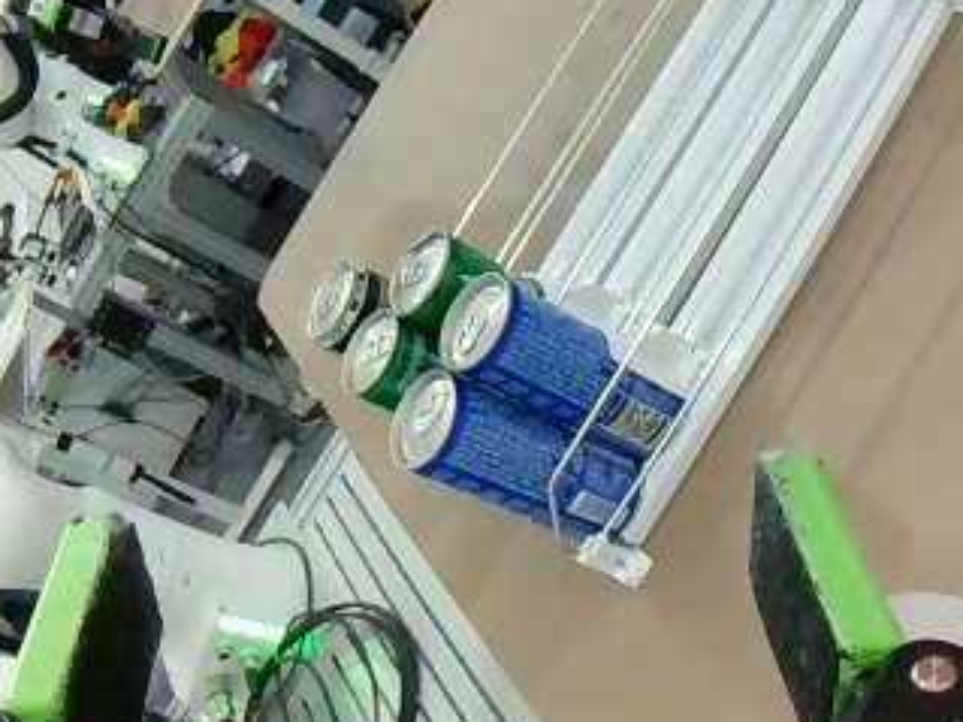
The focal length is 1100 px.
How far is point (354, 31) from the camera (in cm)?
359.5
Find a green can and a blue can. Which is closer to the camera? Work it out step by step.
Green can: pixel (390, 357), depth: about 58.1 cm
Blue can: pixel (463, 439), depth: about 51.3 cm
Depths: 51.3 < 58.1
Answer: blue can
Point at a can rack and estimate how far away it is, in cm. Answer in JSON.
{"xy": [686, 206], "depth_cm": 67.0}
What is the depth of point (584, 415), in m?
0.547
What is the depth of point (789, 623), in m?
0.122
